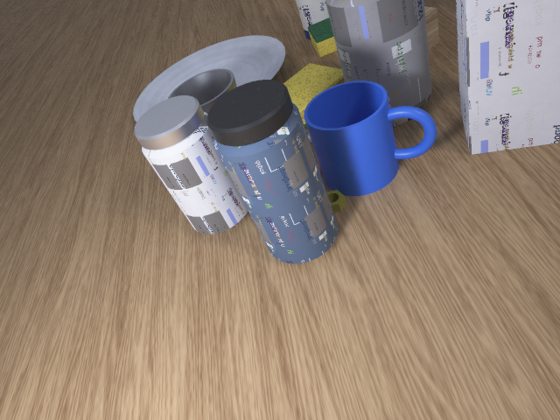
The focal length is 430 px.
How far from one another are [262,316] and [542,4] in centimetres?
30.0

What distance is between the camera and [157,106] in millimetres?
387

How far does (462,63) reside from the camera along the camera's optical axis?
0.376 meters

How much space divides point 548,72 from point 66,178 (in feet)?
1.969

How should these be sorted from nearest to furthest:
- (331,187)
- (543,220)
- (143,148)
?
(543,220)
(143,148)
(331,187)

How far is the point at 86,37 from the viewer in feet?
3.859

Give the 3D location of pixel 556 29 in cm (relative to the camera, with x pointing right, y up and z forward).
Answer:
(19.4, 12.7, 31.1)

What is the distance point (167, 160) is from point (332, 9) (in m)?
0.212

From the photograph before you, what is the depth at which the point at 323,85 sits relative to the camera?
51.7cm

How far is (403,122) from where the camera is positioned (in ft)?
1.489

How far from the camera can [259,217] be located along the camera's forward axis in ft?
1.098

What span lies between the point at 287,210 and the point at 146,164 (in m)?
0.324

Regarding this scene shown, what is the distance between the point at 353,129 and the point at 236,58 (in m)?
0.421

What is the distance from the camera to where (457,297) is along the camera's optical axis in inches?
12.16

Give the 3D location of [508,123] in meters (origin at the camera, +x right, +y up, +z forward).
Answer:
(0.192, 0.072, 0.370)

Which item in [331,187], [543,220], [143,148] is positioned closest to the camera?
[543,220]

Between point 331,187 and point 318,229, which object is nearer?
point 318,229

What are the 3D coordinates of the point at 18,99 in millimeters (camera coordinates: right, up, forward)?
(-619, 262, 982)

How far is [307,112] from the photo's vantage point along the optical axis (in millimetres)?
392

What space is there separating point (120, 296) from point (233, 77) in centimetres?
25.3

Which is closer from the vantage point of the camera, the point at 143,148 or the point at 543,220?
the point at 543,220

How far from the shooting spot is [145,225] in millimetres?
482

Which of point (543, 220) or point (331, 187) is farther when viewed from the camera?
point (331, 187)
